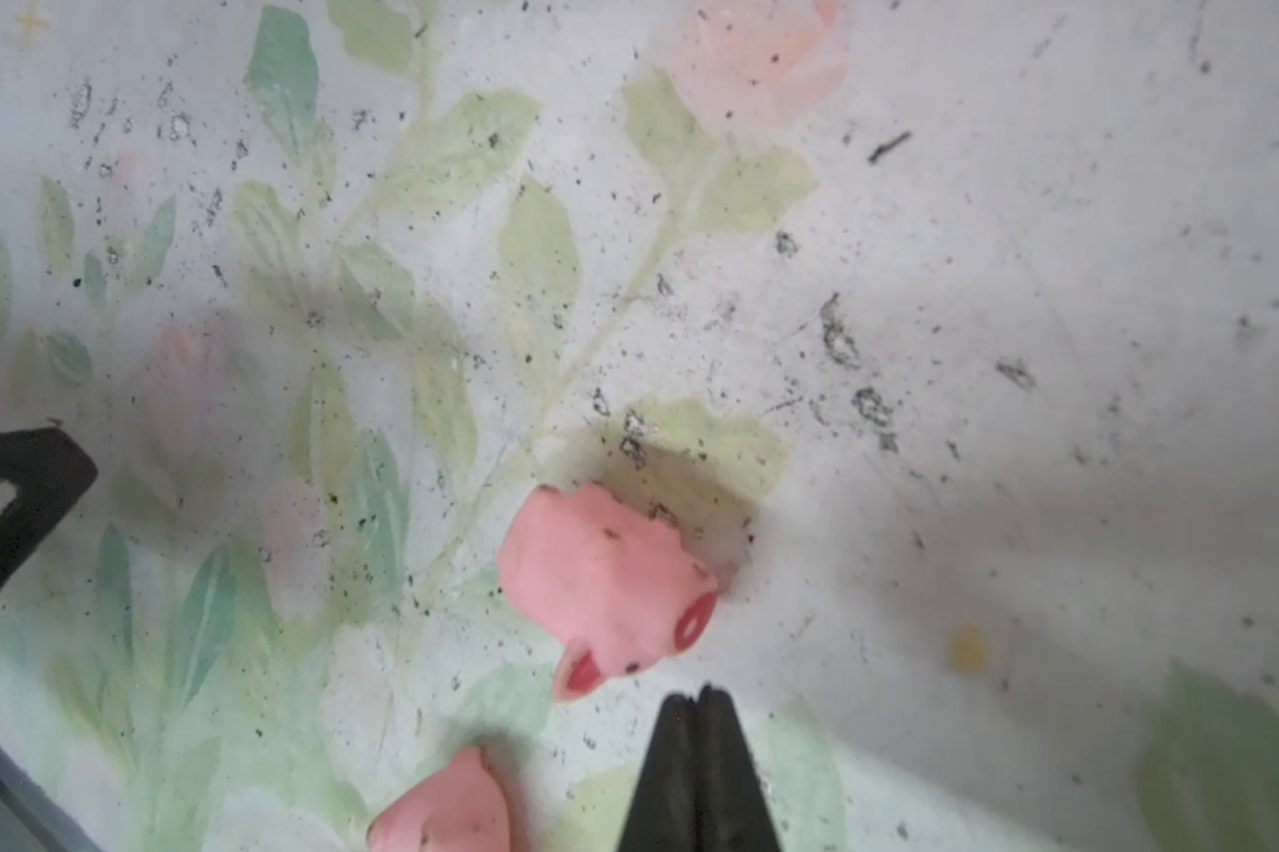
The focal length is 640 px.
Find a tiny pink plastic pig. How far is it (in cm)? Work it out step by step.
Location: (441, 832)
Edges: (370, 827), (508, 823)
Size in the image = √((508 - 370)² + (827 - 823)²) = 138 px
Actual size ≈ 3.1 cm
Distance from the camera = focal length × actual size / size in the image = 640 × 3.1 / 138 = 14.4 cm
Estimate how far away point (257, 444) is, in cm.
20.4
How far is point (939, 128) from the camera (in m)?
0.127
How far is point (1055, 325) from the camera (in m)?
0.117
